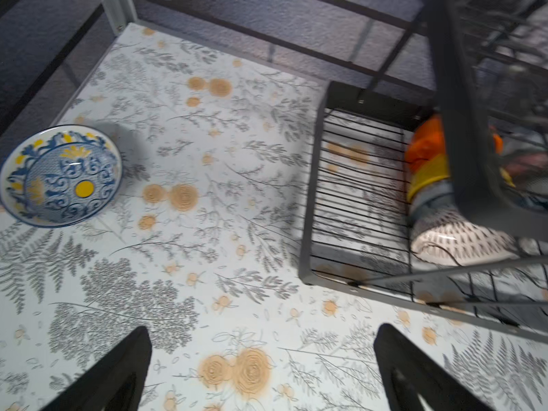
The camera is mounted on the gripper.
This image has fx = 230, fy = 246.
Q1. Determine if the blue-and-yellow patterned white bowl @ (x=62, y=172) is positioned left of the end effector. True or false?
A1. true

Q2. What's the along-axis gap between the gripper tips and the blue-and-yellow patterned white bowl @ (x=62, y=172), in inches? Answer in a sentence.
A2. Depth-wise, along the approach, the blue-and-yellow patterned white bowl @ (x=62, y=172) lies in front of the fingers by 8.6 inches.

